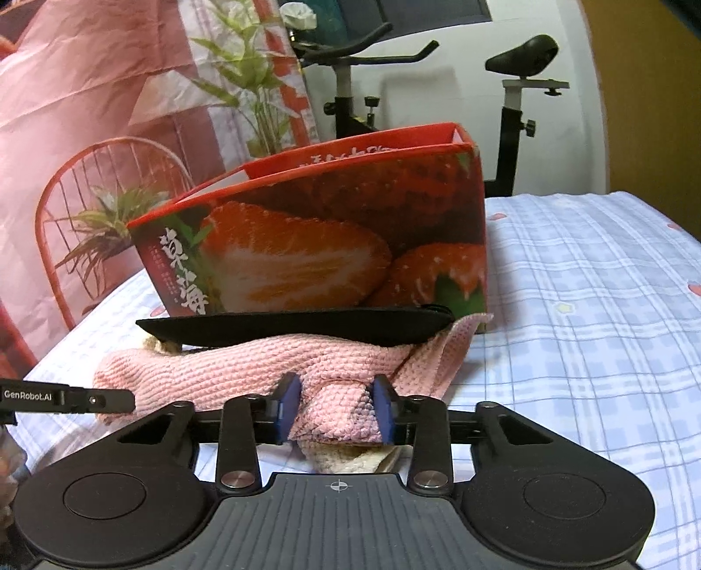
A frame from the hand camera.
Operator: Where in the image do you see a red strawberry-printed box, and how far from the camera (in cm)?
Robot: 333,245, 21.0cm
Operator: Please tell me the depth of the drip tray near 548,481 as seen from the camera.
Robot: No drip tray in this image
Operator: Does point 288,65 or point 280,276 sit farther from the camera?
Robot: Point 288,65
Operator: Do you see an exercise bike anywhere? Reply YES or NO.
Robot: YES
